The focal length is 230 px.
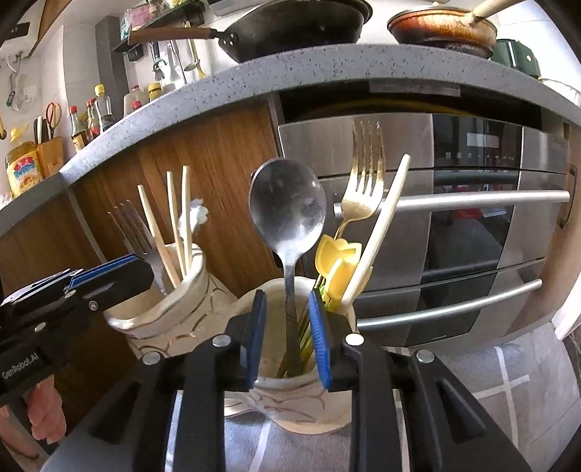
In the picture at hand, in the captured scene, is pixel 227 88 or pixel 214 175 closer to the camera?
pixel 227 88

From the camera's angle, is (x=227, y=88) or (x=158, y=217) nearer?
(x=227, y=88)

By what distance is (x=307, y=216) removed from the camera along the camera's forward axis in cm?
11.6

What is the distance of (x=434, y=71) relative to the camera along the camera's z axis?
170 mm

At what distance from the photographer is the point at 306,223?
0.386 ft

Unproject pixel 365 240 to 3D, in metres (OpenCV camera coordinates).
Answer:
(0.110, 0.007, 0.326)

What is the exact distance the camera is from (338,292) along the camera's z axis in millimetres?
119

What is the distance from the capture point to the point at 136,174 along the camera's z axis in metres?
0.30

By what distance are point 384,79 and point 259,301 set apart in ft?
0.82

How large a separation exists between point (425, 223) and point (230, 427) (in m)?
0.36

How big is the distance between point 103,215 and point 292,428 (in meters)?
0.48

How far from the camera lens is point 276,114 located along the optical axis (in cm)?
25.7

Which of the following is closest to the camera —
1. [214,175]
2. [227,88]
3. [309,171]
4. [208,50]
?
[309,171]

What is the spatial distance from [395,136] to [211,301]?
26.7 centimetres

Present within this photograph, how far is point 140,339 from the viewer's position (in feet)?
0.34

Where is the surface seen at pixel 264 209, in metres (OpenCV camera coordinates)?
(-0.013, -0.014, 0.117)

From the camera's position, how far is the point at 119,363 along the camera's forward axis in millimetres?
410

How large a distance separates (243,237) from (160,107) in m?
0.23

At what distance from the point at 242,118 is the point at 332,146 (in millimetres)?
116

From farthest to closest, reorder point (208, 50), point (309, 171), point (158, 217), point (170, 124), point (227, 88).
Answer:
point (208, 50) → point (158, 217) → point (170, 124) → point (227, 88) → point (309, 171)

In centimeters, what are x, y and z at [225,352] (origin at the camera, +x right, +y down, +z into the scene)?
(-2.2, 4.0, 7.1)

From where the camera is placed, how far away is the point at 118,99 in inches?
24.56

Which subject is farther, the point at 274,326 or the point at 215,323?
the point at 274,326
